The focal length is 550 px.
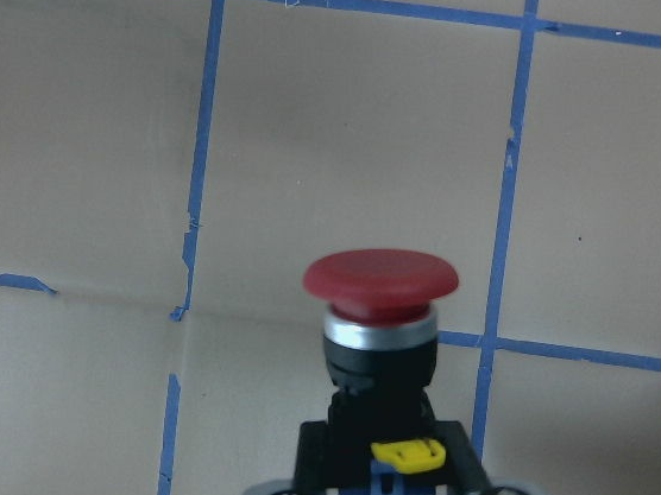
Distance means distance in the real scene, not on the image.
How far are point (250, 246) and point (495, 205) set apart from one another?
0.625ft

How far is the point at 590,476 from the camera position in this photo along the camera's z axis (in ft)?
1.367

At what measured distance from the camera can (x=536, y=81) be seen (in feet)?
1.370

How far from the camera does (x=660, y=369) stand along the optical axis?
1.355 ft

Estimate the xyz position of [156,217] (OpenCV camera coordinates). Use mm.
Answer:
(-135, -23, 429)

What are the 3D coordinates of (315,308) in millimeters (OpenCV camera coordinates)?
(-11, 47, 425)

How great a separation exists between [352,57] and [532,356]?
0.879 ft

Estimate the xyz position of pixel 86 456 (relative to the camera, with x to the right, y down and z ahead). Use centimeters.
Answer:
(-19.2, 16.4, 43.2)

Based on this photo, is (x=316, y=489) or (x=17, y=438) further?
(x=17, y=438)

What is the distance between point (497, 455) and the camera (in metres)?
0.419

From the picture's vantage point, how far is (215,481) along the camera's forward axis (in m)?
0.428

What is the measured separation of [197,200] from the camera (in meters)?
0.428

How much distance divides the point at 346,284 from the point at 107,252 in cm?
35.0

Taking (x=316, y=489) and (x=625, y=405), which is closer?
(x=316, y=489)

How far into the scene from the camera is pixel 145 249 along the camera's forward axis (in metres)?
0.430

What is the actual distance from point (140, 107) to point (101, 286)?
0.143 meters

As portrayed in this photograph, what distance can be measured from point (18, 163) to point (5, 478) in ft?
0.819

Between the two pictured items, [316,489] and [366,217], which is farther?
[366,217]

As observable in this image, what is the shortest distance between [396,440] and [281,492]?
36 mm

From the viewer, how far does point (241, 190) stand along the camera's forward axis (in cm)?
42.7

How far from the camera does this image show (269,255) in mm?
426
